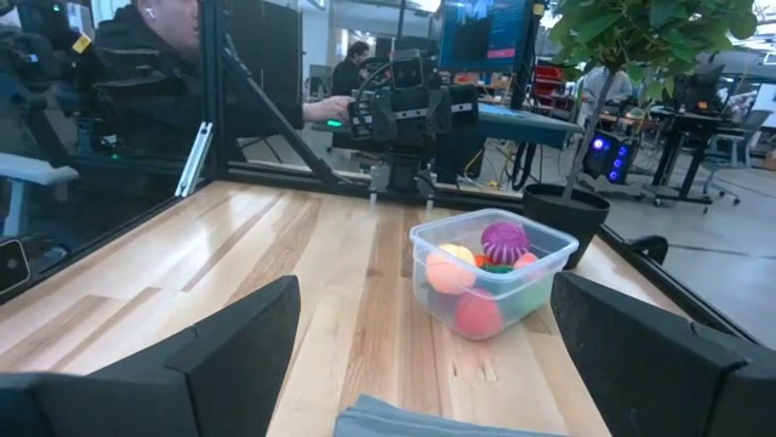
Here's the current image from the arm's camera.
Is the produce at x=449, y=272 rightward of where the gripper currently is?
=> Yes.
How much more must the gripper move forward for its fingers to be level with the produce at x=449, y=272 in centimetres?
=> 23.6
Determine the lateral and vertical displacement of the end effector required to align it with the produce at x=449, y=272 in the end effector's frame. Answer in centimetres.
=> 4.6 to the right and 12.1 down
